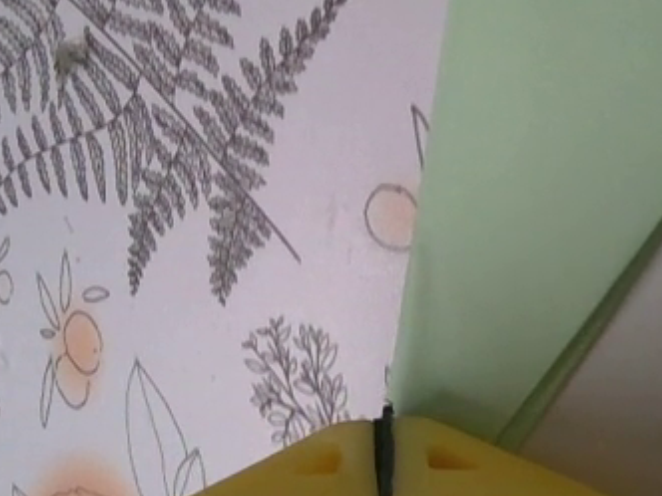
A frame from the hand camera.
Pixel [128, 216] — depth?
0.126 m.
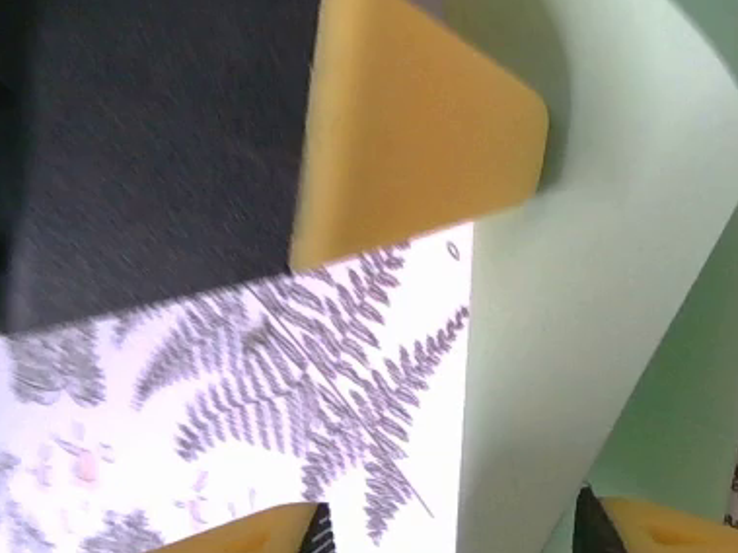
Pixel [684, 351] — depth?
0.100 m.
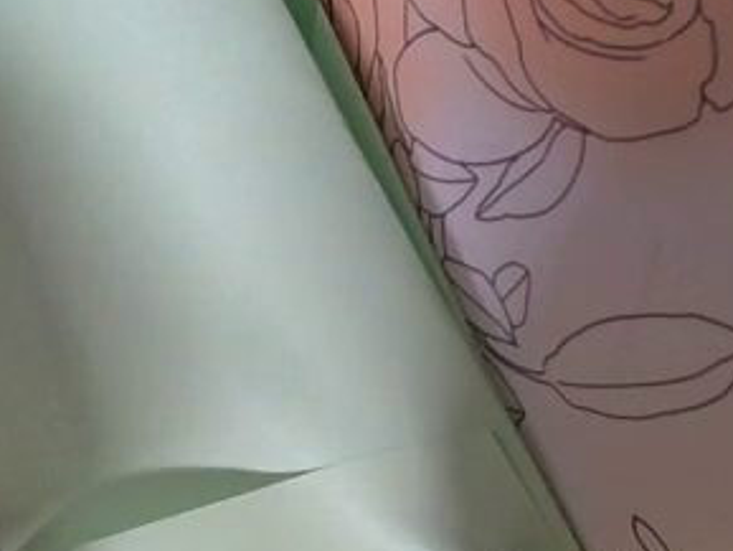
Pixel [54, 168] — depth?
0.120 m.
